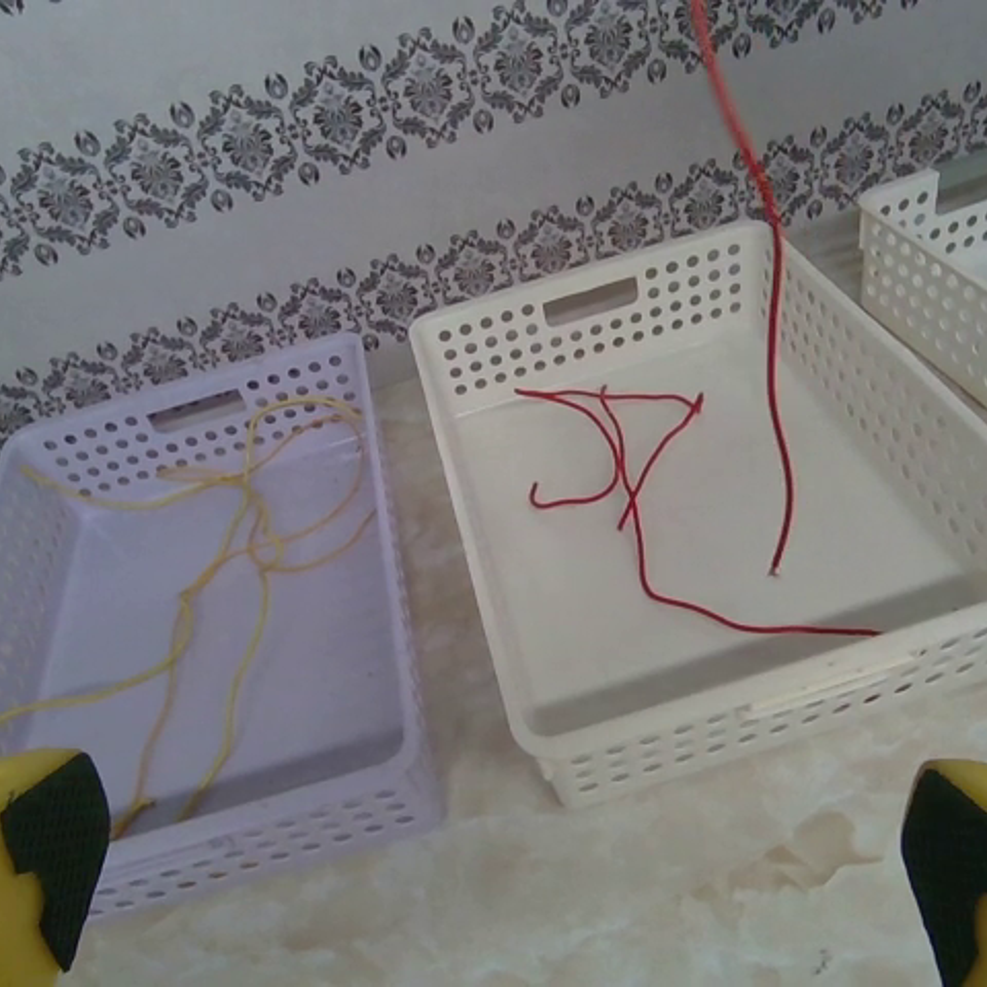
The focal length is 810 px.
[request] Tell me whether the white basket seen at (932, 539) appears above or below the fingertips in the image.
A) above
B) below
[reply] A
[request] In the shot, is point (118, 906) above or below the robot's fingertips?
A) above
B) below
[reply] B
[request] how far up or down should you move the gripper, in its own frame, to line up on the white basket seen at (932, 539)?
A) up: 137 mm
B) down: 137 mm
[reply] B
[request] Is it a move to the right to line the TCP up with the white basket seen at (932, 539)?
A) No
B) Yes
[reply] B
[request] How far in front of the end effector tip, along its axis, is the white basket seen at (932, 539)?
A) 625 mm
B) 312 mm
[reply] B
